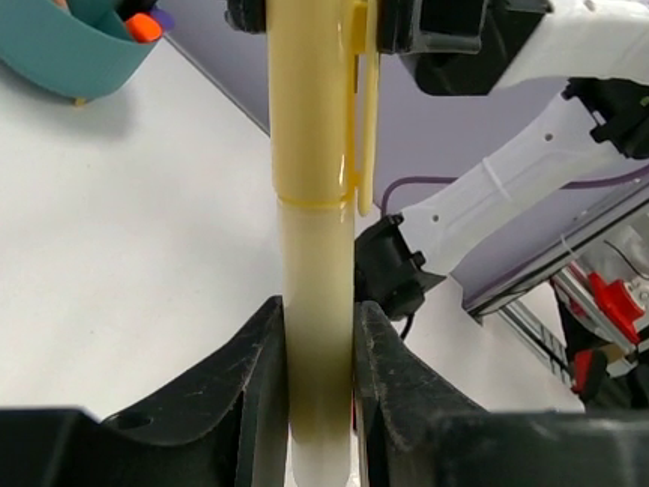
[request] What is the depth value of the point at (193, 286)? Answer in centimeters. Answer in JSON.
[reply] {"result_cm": 53.5}
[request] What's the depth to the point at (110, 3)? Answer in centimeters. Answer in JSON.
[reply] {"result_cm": 51.7}
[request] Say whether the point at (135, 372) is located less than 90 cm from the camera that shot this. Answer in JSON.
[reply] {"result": true}
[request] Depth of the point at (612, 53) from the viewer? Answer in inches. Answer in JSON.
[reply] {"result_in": 14.1}
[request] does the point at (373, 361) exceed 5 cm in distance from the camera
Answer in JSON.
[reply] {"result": true}
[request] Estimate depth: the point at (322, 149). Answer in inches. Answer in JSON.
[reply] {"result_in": 4.0}
